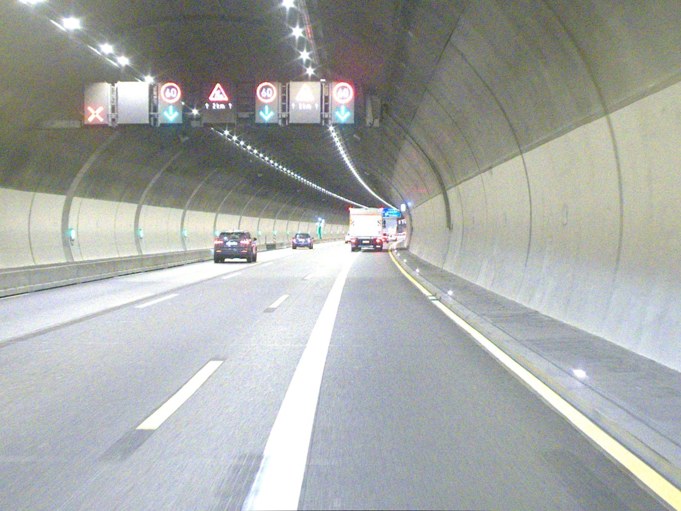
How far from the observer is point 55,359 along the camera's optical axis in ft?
55.0

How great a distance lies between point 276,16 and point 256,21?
2613mm

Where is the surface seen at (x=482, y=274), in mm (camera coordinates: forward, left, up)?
(41759, -4060, -536)

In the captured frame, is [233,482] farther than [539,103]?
No

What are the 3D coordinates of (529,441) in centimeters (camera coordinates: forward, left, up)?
(1061, -138, -134)

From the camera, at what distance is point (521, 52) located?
2444 cm

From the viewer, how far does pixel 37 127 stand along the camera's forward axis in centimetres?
5171

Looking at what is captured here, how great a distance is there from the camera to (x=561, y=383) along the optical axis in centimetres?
1433

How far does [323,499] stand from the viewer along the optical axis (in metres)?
8.19

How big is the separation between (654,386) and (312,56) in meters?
40.2

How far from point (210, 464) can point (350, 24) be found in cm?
3132

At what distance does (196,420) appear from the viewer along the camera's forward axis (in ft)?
38.0

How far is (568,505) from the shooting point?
8172 millimetres

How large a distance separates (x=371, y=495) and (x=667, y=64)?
880cm

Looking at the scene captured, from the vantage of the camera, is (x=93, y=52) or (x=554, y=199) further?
(x=93, y=52)

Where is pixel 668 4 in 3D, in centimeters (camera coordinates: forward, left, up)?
(1461, -330, 251)

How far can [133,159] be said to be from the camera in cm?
7281

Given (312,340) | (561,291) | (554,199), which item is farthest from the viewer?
(554,199)

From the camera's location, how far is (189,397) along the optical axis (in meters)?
13.1

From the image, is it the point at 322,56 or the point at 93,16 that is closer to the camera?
the point at 93,16

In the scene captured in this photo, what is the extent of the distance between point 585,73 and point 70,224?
153 feet

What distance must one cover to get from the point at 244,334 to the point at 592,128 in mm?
5992

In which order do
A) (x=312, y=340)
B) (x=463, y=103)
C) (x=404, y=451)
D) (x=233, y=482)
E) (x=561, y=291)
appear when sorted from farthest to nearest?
(x=463, y=103)
(x=561, y=291)
(x=312, y=340)
(x=404, y=451)
(x=233, y=482)
